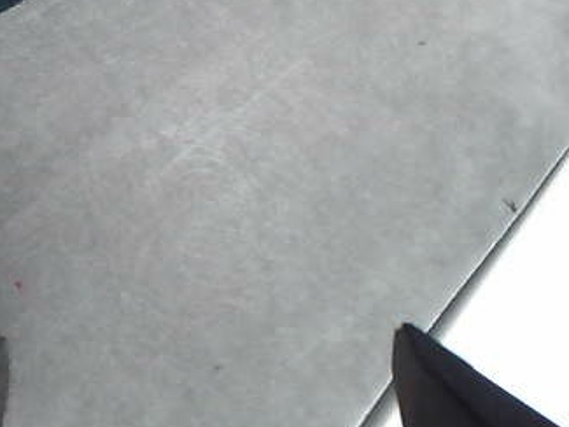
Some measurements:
Give me the depth of pixel 146,188.
A) 0.526 metres B) 0.771 metres C) 0.359 metres
Answer: C) 0.359 metres
Would pixel 445,21 be farther from the viewpoint than pixel 144,161?
A) No B) Yes
Answer: B) Yes
Please tell me the depth of pixel 394,126 as seen from the camera.
A) 0.795 metres B) 0.445 metres C) 0.249 metres
Answer: B) 0.445 metres
